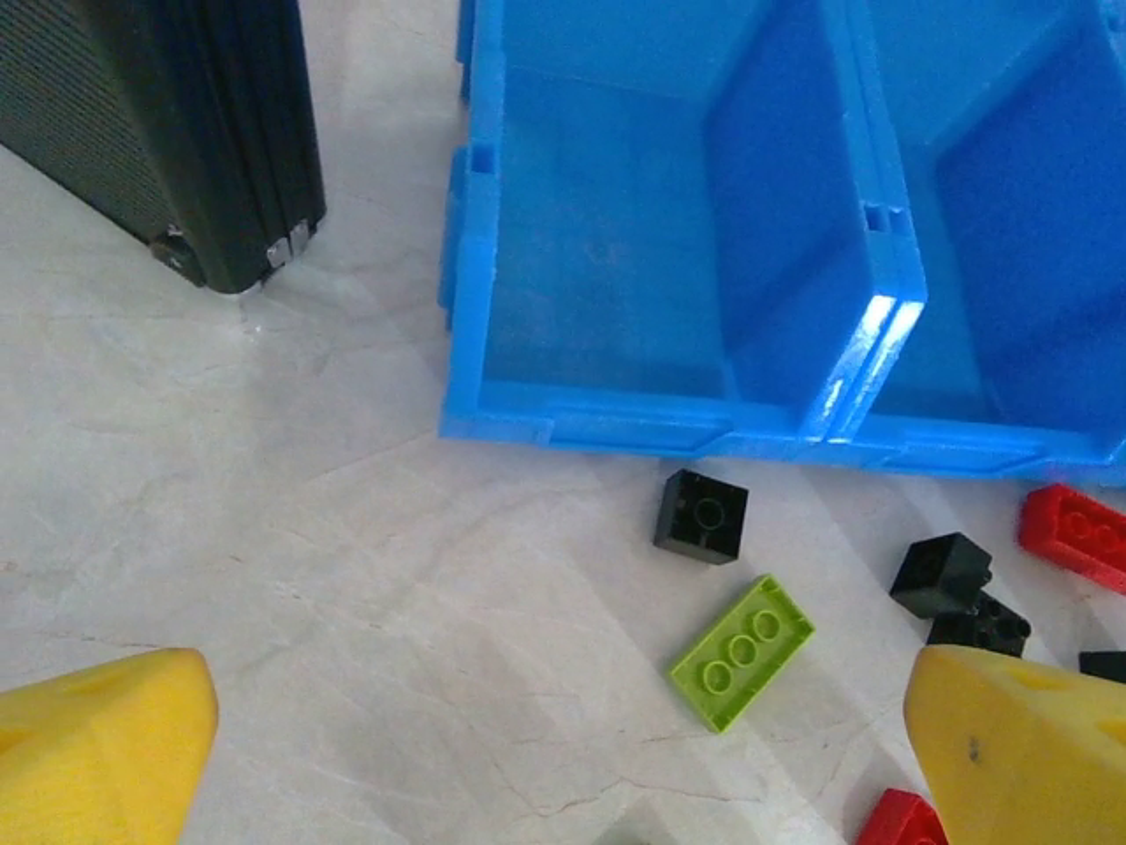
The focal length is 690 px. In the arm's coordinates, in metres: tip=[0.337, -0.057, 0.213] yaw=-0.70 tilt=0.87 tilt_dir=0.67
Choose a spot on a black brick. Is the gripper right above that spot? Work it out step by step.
Black brick: pixel (701, 516)
Spot straight below the gripper: (441, 703)
Gap right in the image ~ 0.103 m
Gap up in the image ~ 0.073 m
Image right, in the arm's axes = (cos(yaw), sin(yaw)) = (cos(-0.70), sin(-0.70)) = (0.765, -0.644)
Image up, in the arm's axes = (-sin(yaw), cos(yaw)) = (0.644, 0.765)
Move = gap right * image right + gap up * image up = 0.103 * (0.765, -0.644) + 0.073 * (0.644, 0.765) = (0.126, -0.010) m
Goal = tip + move = (0.337, -0.057) + (0.126, -0.010) = (0.463, -0.067) m
Distance to move = sqrt(0.126**2 + (-0.010)**2) = 0.126 m
Lined up (within 0.02 m)? 0.126 >= 0.02, so no
